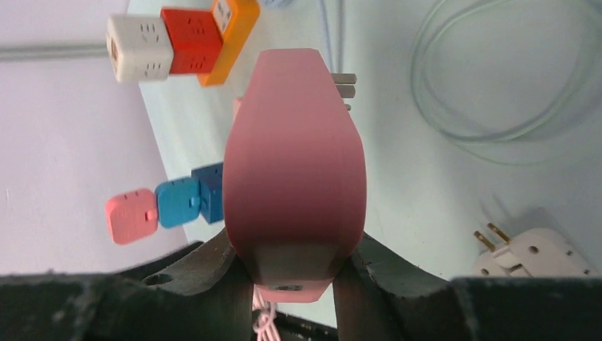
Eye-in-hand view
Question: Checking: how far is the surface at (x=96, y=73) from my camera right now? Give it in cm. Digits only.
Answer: 90.8

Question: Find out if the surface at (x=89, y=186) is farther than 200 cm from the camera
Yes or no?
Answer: No.

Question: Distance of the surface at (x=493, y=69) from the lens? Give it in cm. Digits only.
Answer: 22.2

